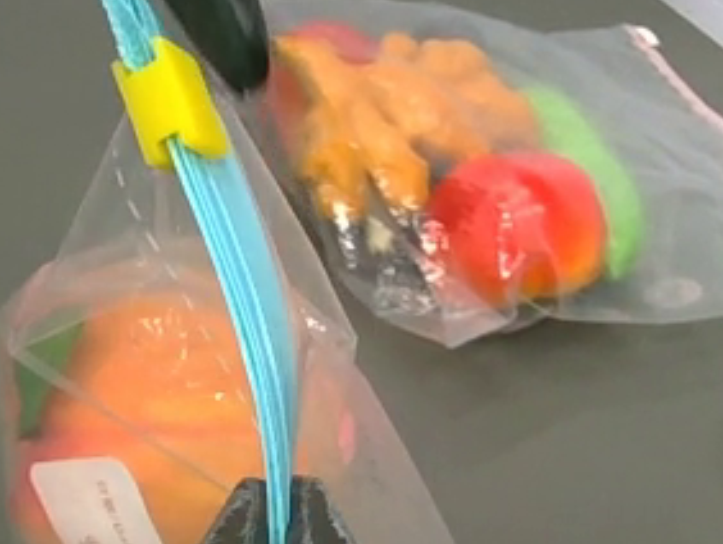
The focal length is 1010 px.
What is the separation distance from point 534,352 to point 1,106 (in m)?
0.284

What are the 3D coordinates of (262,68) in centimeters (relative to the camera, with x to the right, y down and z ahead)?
(-1.4, -2.8, 14.4)

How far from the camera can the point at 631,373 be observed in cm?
46.2

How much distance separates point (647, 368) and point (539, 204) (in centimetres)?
10.3

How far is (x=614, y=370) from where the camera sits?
1.508 ft

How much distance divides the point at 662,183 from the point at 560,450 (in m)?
0.157

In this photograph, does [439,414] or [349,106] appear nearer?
[439,414]

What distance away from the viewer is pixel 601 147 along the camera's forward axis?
0.504m

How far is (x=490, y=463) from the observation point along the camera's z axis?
15.88 inches

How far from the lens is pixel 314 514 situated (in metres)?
0.123

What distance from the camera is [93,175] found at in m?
0.471

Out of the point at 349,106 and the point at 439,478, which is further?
the point at 349,106

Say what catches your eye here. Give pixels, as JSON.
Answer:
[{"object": "teal strip", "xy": [232, 283]}]

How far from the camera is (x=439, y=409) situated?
41.9cm

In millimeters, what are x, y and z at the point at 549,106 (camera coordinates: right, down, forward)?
(93, -81, 516)

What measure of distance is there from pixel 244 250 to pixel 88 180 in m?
0.360

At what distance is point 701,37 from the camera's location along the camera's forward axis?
72.3 cm
